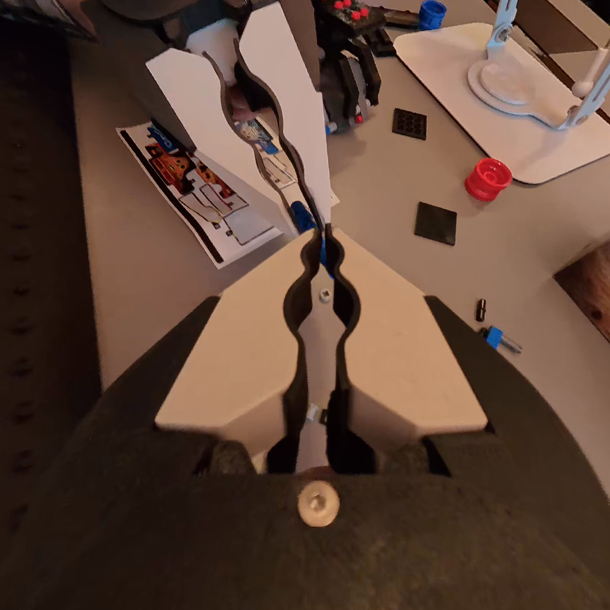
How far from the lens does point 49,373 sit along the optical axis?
0.598 feet

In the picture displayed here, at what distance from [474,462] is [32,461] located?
18.6cm

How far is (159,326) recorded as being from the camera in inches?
8.39

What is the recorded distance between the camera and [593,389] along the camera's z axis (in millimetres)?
227

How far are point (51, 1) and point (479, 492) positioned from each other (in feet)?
1.111

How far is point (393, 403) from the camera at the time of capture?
2.74 inches

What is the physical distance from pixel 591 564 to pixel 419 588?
0.025m

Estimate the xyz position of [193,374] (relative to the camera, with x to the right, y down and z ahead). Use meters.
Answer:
(-0.023, 0.014, 0.077)

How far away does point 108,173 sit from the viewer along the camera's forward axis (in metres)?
0.247

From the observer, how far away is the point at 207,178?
0.253 m

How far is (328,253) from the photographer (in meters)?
0.124

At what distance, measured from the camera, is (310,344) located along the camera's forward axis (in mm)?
219

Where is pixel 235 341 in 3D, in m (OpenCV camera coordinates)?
(-0.016, 0.008, 0.083)

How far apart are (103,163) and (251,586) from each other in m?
0.282

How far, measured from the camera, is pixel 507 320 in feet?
0.785

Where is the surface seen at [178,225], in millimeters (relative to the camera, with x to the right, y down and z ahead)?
(-86, -57, 239)
